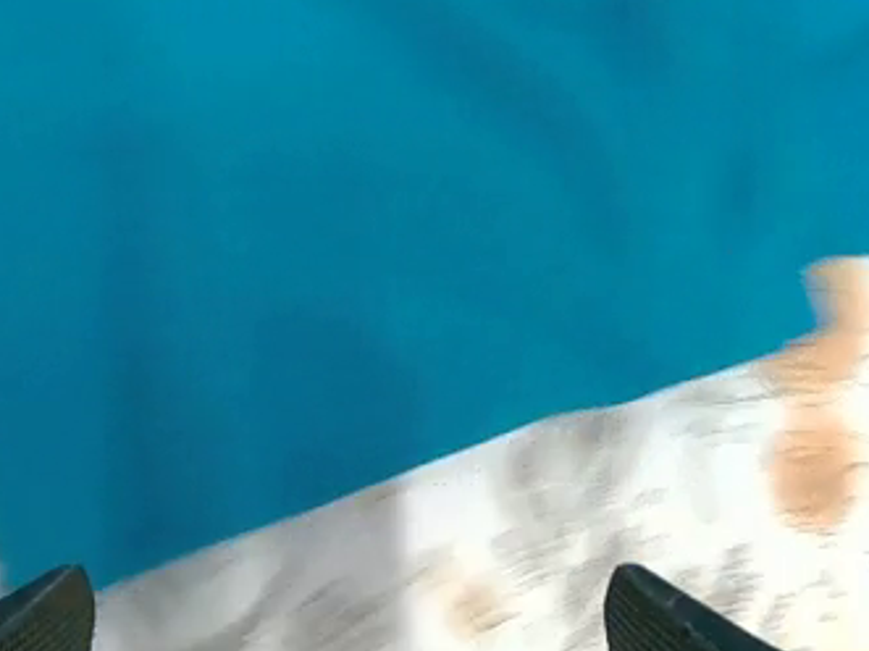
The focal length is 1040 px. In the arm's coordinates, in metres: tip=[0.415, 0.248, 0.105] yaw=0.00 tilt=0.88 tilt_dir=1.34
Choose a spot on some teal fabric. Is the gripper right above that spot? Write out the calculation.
Teal fabric: pixel (305, 153)
Where the gripper would land: (248, 528)
Error right in the image ≈ 0.012 m
Error up in the image ≈ 0.084 m
Image right, in the arm's axes = (cos(yaw), sin(yaw)) = (cos(0.00), sin(0.00)) = (1.000, 0.000)
Image up, in the arm's axes = (-sin(yaw), cos(yaw)) = (0.000, 1.000)
Move = error right × image right + error up × image up = 0.012 × (1.000, 0.000) + 0.084 × (0.000, 1.000) = (0.012, 0.084) m
New position = tip + move = (0.415, 0.248) + (0.012, 0.084) = (0.427, 0.332) m
Distance to move = √(0.012² + 0.084²) = 0.085 m
Lined up (within 0.02 m)? 0.085 ≥ 0.02, so no
